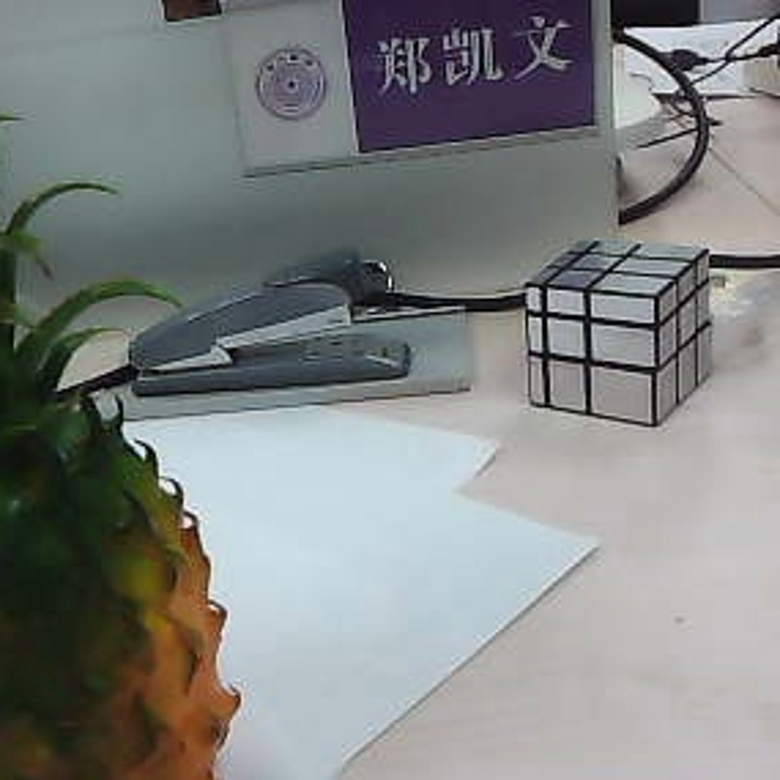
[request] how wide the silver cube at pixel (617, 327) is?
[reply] approx. 7.8 cm
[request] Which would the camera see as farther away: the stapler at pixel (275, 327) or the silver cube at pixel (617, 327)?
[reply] the stapler
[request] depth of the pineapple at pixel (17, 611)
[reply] approx. 27.3 cm
